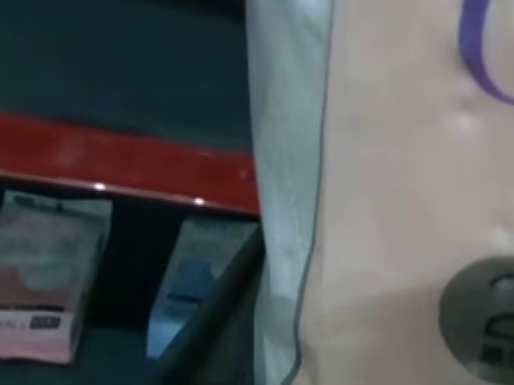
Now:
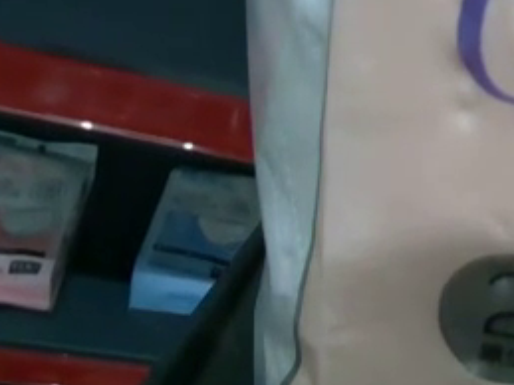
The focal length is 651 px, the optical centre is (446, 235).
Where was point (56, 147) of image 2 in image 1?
[72, 205]
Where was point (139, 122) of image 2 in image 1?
[149, 181]
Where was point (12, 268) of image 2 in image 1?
[33, 324]
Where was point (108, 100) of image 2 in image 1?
[119, 162]
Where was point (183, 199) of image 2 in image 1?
[195, 248]
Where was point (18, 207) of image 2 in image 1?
[38, 264]
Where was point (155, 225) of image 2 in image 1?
[169, 275]
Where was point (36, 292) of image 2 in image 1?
[57, 346]
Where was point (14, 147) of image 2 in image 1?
[33, 207]
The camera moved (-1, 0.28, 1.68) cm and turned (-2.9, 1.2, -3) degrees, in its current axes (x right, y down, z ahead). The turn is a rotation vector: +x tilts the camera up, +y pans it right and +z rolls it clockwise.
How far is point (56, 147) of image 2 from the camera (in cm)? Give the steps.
In image 1: (72, 205)
Lens distortion: small
Corrected for the turn = (72, 205) rotated by (2.9, -1.2, 3) degrees = (55, 151)
Disparity in y = 151 - 147 = 4 px, too small to triangulate
Depth ≈ 73.9 cm
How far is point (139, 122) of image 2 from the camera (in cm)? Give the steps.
In image 1: (149, 181)
Lens distortion: small
Corrected for the turn = (149, 181) rotated by (2.9, -1.2, 3) degrees = (135, 131)
Disparity in y = 131 - 122 = 9 px, too small to triangulate
Depth ≈ 35.9 cm
